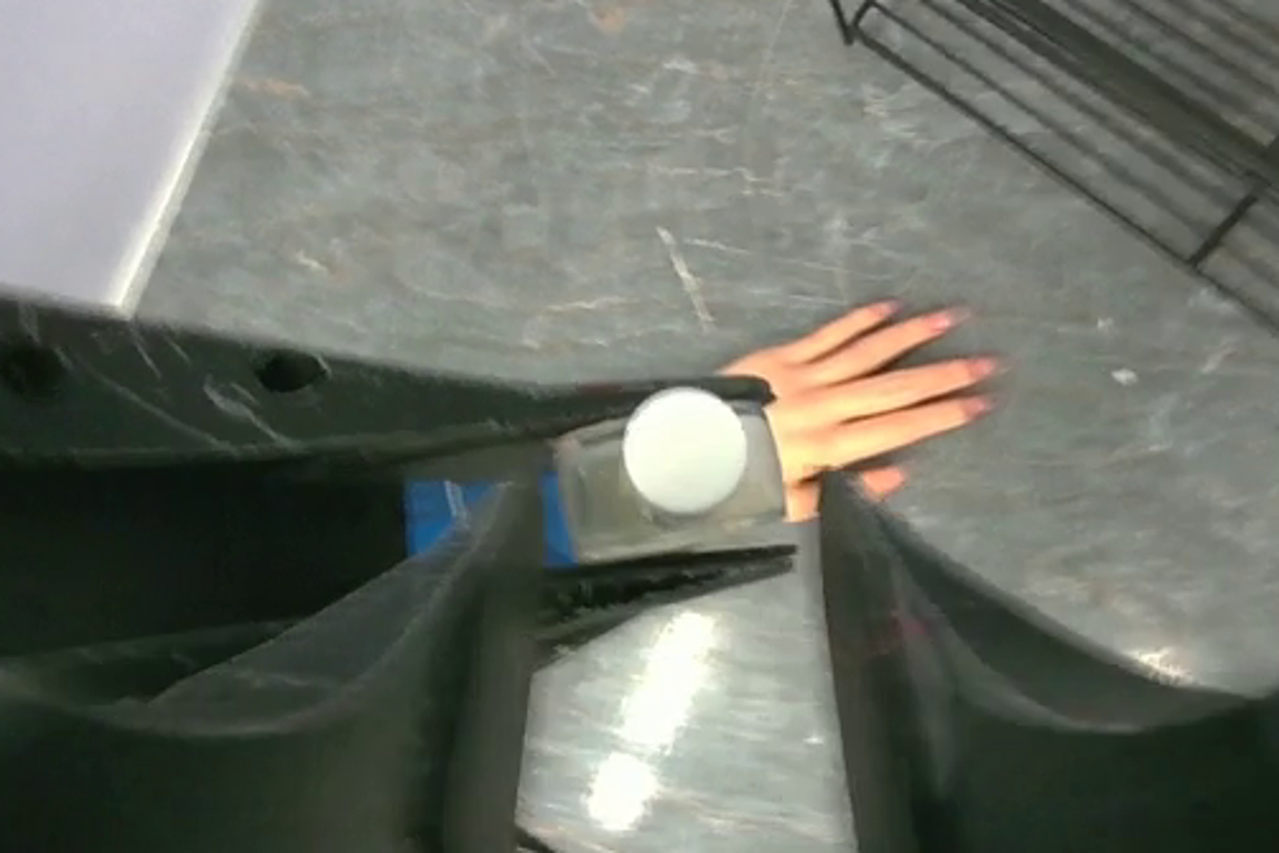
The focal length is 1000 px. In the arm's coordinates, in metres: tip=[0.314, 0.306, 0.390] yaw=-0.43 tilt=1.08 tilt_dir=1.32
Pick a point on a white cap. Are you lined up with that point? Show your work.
White cap: at (686, 449)
Going straight down, the gripper lands at: (682, 489)
Gap right in the picture ≈ 0.008 m
Gap up in the picture ≈ 0.004 m
Picture right, in the arm's axes = (cos(yaw), sin(yaw)) = (cos(-0.43), sin(-0.43)) = (0.909, -0.417)
Picture up, in the arm's axes = (-sin(yaw), cos(yaw)) = (0.417, 0.909)
Move = gap right × picture right + gap up × picture up = 0.008 × (0.909, -0.417) + 0.004 × (0.417, 0.909) = (0.009, 0.000) m
Target = tip + move = (0.314, 0.306) + (0.009, 0.000) = (0.323, 0.306) m
Length of the move = √(0.009² + 0.000²) = 0.009 m
Lined up (within 0.02 m)? 0.009 < 0.02, so yes
